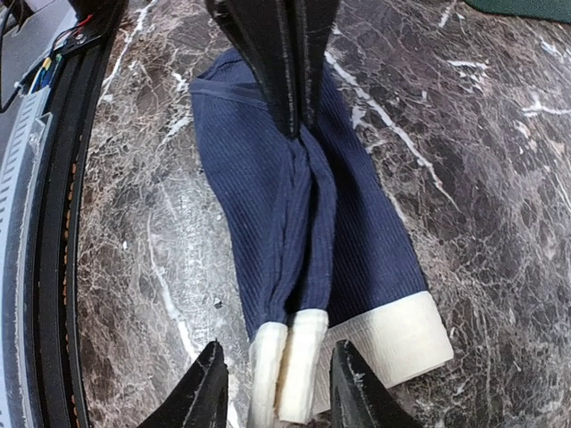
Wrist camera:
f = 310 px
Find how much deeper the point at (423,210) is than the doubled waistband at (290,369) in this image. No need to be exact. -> 0.08 m.
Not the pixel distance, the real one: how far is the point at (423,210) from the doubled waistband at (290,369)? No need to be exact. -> 0.12 m.
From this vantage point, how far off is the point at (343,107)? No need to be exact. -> 0.19 m.
